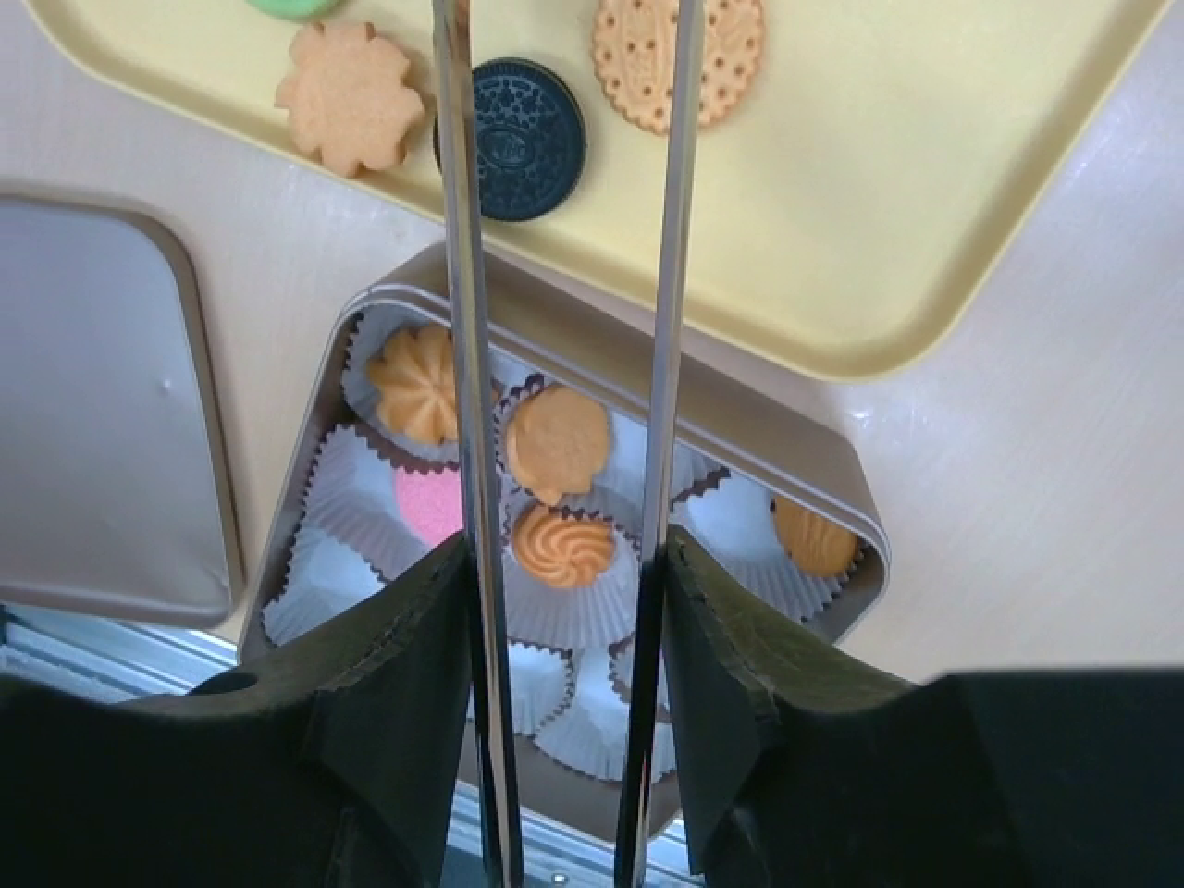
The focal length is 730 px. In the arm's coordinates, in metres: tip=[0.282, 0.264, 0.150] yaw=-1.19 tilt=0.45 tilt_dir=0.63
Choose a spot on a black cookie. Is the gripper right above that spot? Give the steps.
Black cookie: at (526, 115)
Where the gripper would land: (622, 357)
Offset right in the picture ≈ -0.026 m
Offset up in the picture ≈ 0.079 m
Picture right, in the arm's axes = (cos(yaw), sin(yaw)) = (cos(-1.19), sin(-1.19)) = (0.372, -0.928)
Picture up, in the arm's axes = (-sin(yaw), cos(yaw)) = (0.928, 0.372)
Move = offset right × picture right + offset up × picture up = -0.026 × (0.372, -0.928) + 0.079 × (0.928, 0.372) = (0.064, 0.054) m
Goal = tip + move = (0.282, 0.264) + (0.064, 0.054) = (0.346, 0.318) m
Length of the move = √(0.064² + 0.054²) = 0.084 m
Lined up (within 0.02 m)? 0.084 ≥ 0.02, so no
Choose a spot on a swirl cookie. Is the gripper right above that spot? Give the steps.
Swirl cookie: at (561, 537)
Where the gripper would land: (622, 357)
Offset right in the picture ≈ -0.022 m
Offset up in the picture ≈ -0.070 m
Picture right, in the arm's axes = (cos(yaw), sin(yaw)) = (cos(-1.19), sin(-1.19)) = (0.372, -0.928)
Picture up, in the arm's axes = (-sin(yaw), cos(yaw)) = (0.928, 0.372)
Move = offset right × picture right + offset up × picture up = -0.022 × (0.372, -0.928) + (-0.070) × (0.928, 0.372) = (-0.073, -0.006) m
Goal = tip + move = (0.282, 0.264) + (-0.073, -0.006) = (0.209, 0.258) m
Length of the move = √((-0.073)² + (-0.006)²) = 0.073 m
Lined up (within 0.02 m)? 0.073 ≥ 0.02, so no
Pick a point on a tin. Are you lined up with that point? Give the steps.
Tin: at (750, 404)
Where the gripper would land: (622, 357)
Offset right in the picture ≈ 0.045 m
Offset up in the picture ≈ -0.012 m
Picture right, in the arm's axes = (cos(yaw), sin(yaw)) = (cos(-1.19), sin(-1.19)) = (0.372, -0.928)
Picture up, in the arm's axes = (-sin(yaw), cos(yaw)) = (0.928, 0.372)
Move = offset right × picture right + offset up × picture up = 0.045 × (0.372, -0.928) + (-0.012) × (0.928, 0.372) = (0.006, -0.046) m
Goal = tip + move = (0.282, 0.264) + (0.006, -0.046) = (0.288, 0.218) m
Length of the move = √(0.006² + (-0.046)²) = 0.046 m
Lined up (within 0.02 m)? 0.046 ≥ 0.02, so no
